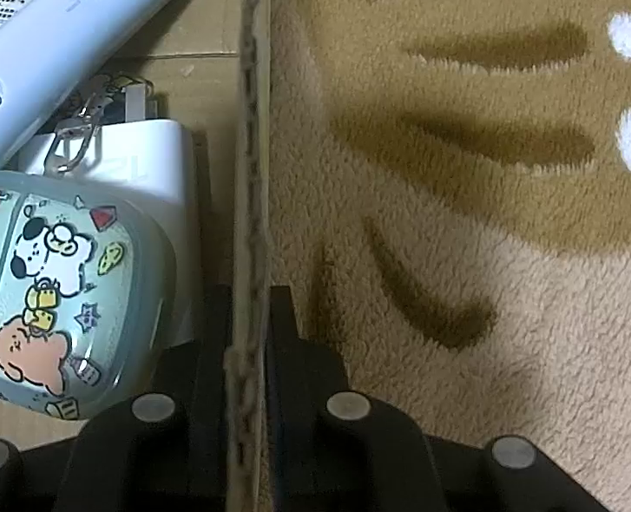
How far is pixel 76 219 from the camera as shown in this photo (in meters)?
0.106

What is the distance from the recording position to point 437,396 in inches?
6.08

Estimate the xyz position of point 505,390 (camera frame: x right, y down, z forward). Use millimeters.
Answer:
(59, 43, 155)

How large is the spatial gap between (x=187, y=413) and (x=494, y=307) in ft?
0.359

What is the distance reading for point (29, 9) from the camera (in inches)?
4.73

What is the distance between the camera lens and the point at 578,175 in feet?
0.552

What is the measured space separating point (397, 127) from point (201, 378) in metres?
0.111

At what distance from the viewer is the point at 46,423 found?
146 millimetres

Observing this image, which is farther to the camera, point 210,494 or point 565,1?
point 565,1

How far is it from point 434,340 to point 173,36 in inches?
5.17

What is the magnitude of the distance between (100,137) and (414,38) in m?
0.111

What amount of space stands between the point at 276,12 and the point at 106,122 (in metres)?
0.076

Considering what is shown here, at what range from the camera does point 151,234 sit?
11.1 centimetres

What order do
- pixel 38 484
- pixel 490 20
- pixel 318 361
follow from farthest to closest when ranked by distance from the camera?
pixel 490 20 > pixel 318 361 > pixel 38 484

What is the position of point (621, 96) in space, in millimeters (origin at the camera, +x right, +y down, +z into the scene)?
(118, -54, 174)

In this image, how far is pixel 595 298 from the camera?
0.161 metres

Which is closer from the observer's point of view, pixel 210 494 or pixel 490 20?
pixel 210 494

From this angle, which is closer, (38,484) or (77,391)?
(38,484)

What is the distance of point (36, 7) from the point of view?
0.120m

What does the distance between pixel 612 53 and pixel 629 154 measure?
0.138 ft

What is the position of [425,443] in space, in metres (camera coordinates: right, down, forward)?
(0.017, 0.028, 0.075)

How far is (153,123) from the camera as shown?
0.137 meters

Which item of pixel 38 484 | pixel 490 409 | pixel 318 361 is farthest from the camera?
pixel 490 409
